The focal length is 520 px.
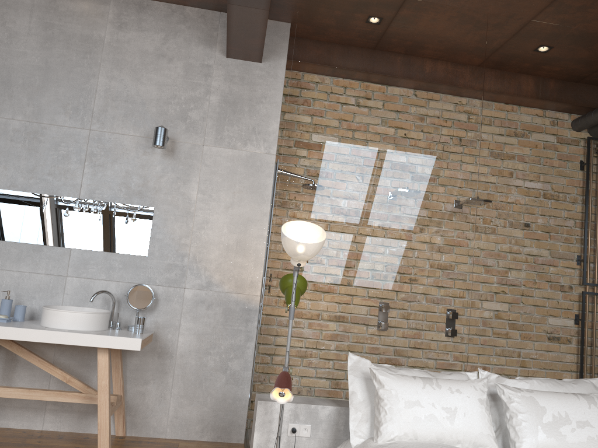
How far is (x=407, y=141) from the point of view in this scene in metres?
3.65

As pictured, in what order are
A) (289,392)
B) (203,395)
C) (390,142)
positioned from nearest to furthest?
1. (289,392)
2. (390,142)
3. (203,395)

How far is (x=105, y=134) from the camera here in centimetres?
400

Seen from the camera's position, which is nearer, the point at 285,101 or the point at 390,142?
the point at 390,142

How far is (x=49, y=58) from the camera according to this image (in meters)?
4.01

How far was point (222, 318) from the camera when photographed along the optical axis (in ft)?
13.0

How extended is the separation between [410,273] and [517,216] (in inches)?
35.6

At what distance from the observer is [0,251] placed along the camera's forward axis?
3801 mm

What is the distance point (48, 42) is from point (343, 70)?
7.58ft

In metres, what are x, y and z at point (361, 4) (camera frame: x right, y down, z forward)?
(0.45, -1.58, 3.72)

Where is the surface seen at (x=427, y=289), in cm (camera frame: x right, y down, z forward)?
(88, 45, 355)

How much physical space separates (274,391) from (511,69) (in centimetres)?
285

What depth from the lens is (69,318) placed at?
337cm

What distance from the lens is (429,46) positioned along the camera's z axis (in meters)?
3.76

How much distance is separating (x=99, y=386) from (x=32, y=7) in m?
2.93

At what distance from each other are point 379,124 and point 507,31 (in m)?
1.25

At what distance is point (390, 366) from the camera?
3.26 m

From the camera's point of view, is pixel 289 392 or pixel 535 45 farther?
pixel 535 45

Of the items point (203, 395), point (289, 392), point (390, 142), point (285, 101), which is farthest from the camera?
point (285, 101)

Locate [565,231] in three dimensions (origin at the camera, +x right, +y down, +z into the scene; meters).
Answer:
(1.92, 0.06, 3.74)

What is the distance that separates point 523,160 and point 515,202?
321mm

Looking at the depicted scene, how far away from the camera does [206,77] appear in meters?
4.16
